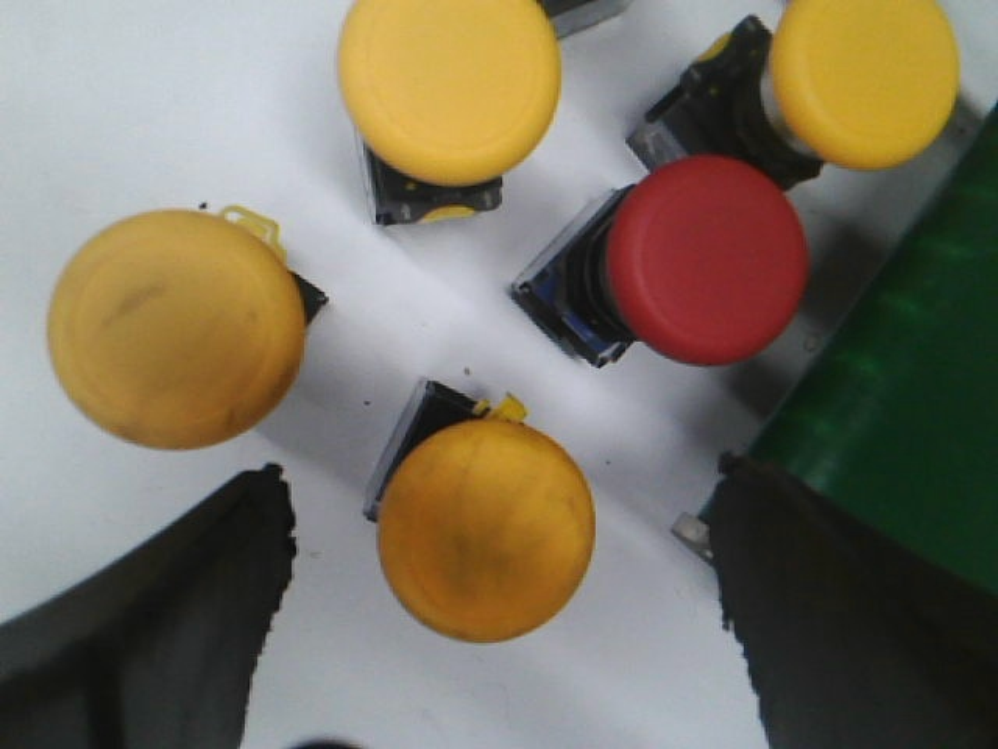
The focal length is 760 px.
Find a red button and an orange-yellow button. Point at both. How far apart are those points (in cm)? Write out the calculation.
Red button: pixel (705, 242), depth ≈ 13.8 cm
Orange-yellow button: pixel (487, 521), depth ≈ 13.1 cm
Gap in the image plane ≈ 6.2 cm
Depth gap = 13.8 - 13.1 = 0.7 cm
Total distance = √(gap in the image plane² + depth gap²) = √(6.2² + 0.7²) = 6.2 cm
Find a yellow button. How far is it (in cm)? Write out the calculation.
Location: (448, 81)
Edge pixels: (342, 92), (559, 92)
Size in pixels = 559 - 342 = 217 px
Actual size ≈ 3.7 cm
Depth = focal length · actual size / size in pixels = 760 · 3.7 / 217 = 13.0 cm
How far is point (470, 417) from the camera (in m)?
0.180
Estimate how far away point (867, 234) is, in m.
0.228
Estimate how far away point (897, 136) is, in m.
0.145
